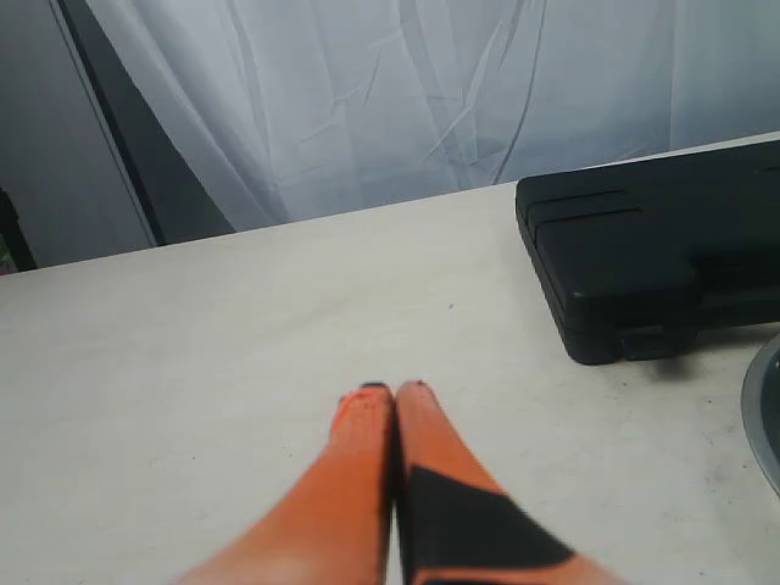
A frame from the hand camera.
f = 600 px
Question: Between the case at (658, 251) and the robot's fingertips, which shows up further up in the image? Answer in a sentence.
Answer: In the image, the case at (658, 251) appears further up.

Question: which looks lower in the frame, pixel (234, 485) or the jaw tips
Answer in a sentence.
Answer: In the frame, pixel (234, 485) appears lower than the jaw tips.

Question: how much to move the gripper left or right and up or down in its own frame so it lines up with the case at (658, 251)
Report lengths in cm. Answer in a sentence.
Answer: To center the case at (658, 251) on the tool axis, the gripper moves 17.7 centimeters right and 6.0 centimeters down.

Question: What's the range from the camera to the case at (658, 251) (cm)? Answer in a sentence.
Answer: The distance between the camera and the case at (658, 251) comes out to 39.9 centimeters.

